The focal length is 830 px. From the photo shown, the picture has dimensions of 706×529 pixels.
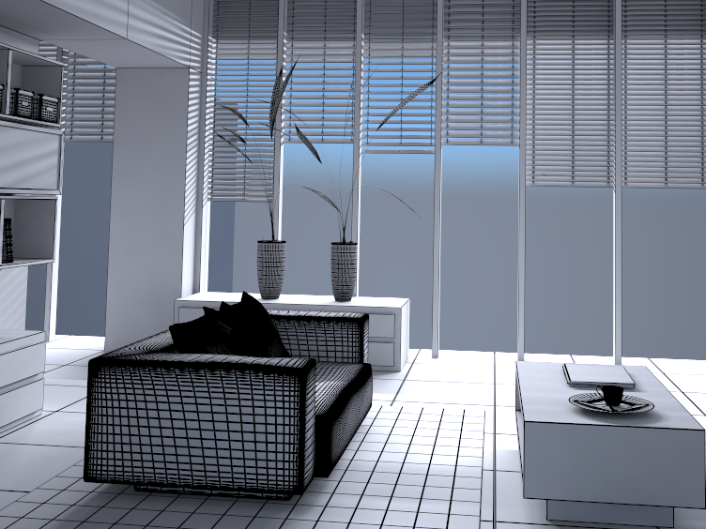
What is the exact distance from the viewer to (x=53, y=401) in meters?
5.06

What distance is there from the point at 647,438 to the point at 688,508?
52 centimetres

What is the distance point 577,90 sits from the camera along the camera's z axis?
6335 millimetres

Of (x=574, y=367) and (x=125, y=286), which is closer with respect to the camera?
(x=574, y=367)

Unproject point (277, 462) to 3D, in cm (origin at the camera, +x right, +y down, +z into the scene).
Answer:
(-28, 75, 332)

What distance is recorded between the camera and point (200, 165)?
6738 mm

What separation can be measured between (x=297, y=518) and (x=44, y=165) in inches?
113

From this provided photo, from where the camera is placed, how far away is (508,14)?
6367mm

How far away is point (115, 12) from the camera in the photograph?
5.13 m

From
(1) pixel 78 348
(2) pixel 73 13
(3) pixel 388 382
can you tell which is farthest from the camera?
(1) pixel 78 348

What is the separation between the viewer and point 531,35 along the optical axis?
20.7ft

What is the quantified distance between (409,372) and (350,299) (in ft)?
2.37

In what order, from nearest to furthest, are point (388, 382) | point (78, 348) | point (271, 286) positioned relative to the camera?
1. point (388, 382)
2. point (271, 286)
3. point (78, 348)

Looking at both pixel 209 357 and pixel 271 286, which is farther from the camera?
pixel 271 286

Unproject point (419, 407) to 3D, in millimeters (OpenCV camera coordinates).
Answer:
(389, 821, 4965)

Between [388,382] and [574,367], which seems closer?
[574,367]

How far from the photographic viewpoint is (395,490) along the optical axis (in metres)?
3.58

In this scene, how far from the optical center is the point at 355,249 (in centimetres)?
623

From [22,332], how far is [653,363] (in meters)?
4.45

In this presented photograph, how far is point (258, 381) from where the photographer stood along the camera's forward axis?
3.31 m

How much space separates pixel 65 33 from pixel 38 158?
33.4 inches

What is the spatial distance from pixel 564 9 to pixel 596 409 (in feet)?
13.2

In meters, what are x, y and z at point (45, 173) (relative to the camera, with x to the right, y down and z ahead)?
(-1.86, -0.55, 5.08)
